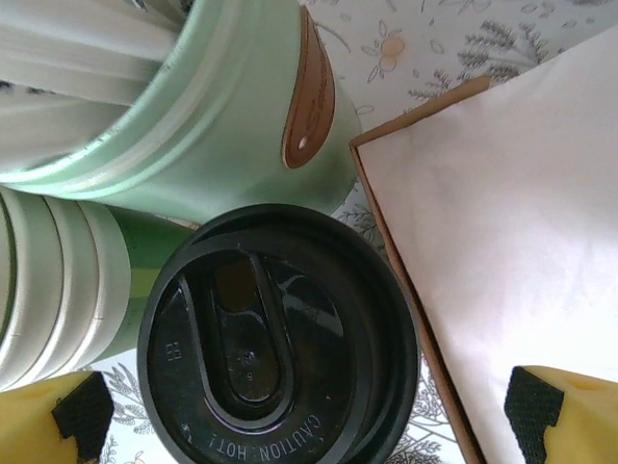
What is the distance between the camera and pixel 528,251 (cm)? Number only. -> 16.1
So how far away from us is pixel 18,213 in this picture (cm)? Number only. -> 11.6
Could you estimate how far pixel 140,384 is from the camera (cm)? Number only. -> 13.1
